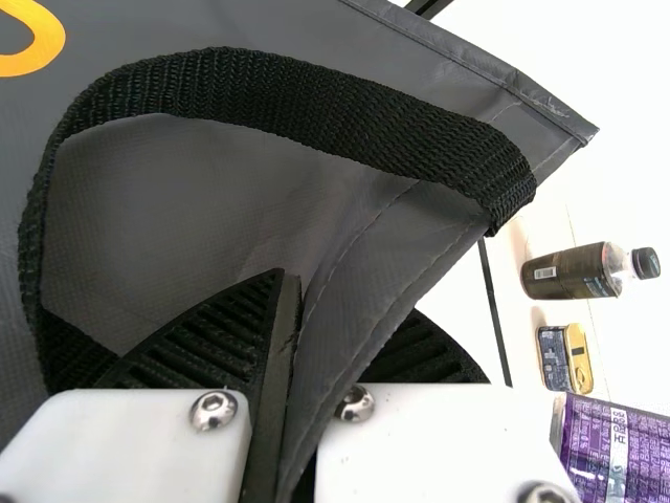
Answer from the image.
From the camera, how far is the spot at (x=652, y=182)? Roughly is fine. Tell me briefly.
From the lens, the spot at (x=652, y=182) is about 65cm away.
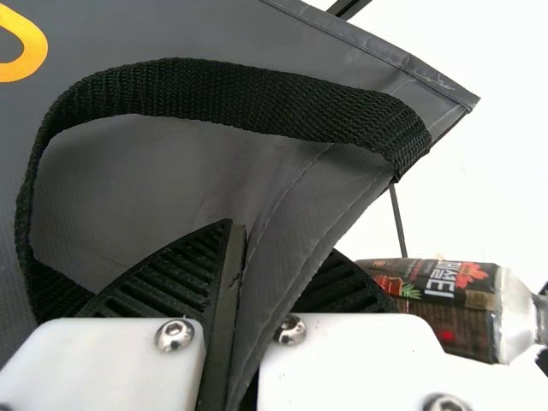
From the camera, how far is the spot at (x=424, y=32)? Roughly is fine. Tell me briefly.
From the lens, the spot at (x=424, y=32) is about 49cm away.
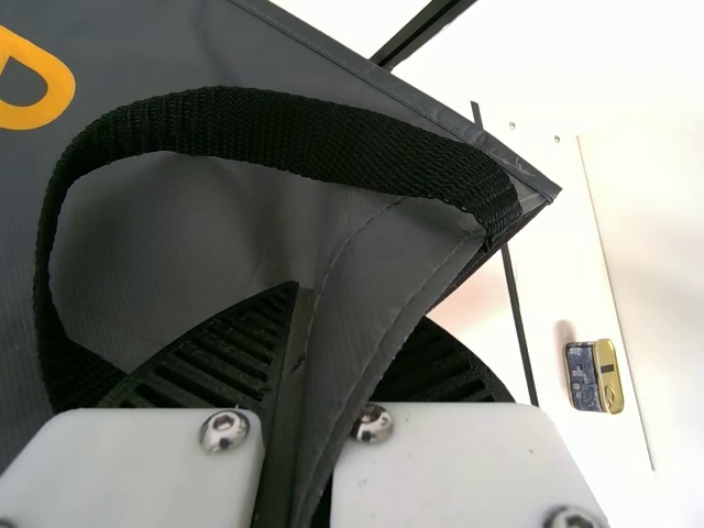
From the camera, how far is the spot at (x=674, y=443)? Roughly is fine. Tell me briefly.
From the lens, the spot at (x=674, y=443) is about 68cm away.
